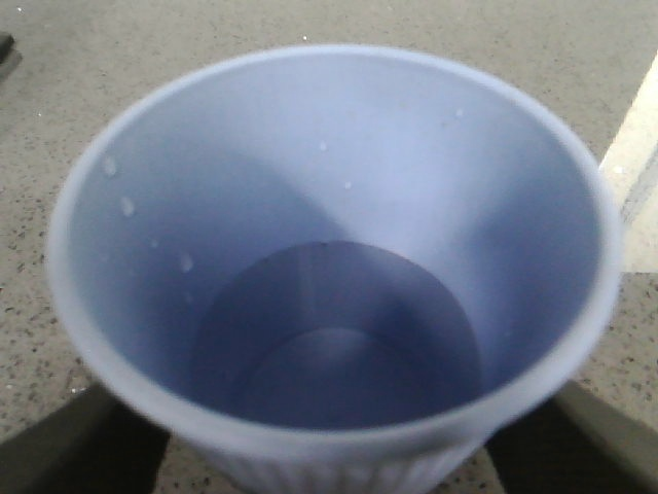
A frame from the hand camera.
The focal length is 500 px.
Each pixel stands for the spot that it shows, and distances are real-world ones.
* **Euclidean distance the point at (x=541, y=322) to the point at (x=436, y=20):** 304 mm
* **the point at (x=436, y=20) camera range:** 342 mm
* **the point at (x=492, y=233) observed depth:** 104 mm
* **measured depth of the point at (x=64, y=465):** 69 mm
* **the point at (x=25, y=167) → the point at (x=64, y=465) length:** 218 mm
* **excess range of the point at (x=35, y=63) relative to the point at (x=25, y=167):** 64 mm
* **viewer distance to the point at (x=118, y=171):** 88 mm
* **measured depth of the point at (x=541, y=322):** 85 mm
